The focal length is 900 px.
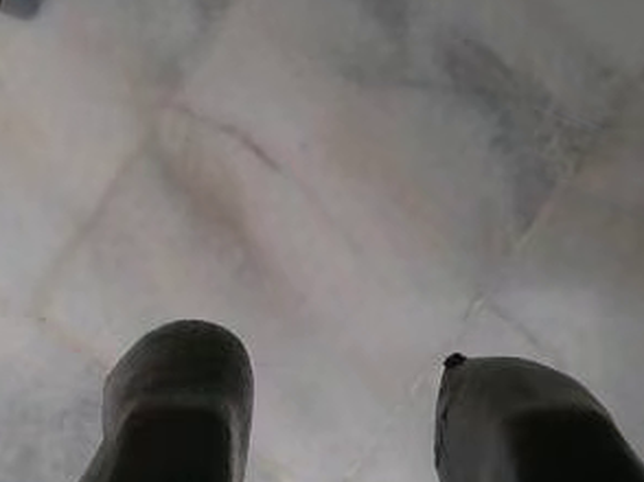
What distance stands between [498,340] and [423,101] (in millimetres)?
178

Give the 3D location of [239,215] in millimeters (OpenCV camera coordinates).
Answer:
(-61, -18, 654)

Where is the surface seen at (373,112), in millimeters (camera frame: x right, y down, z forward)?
(37, -92, 653)

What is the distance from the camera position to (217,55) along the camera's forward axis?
670 mm

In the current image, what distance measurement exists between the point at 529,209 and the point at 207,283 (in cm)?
23.6

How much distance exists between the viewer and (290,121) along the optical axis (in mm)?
659

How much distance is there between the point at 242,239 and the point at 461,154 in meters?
0.169

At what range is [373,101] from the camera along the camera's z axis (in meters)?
0.654

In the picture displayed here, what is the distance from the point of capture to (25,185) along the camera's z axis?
2.205 ft

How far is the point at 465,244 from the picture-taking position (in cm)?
63.4

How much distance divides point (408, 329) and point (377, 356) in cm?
2.9

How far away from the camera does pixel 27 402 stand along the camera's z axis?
2.137ft

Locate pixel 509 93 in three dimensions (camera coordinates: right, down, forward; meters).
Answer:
(0.132, -0.104, 0.644)

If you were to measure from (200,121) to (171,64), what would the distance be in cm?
5.0

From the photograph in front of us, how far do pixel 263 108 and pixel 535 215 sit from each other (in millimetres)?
211

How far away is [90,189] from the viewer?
0.667 m

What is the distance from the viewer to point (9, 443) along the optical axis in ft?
2.128

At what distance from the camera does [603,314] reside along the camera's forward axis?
618 mm
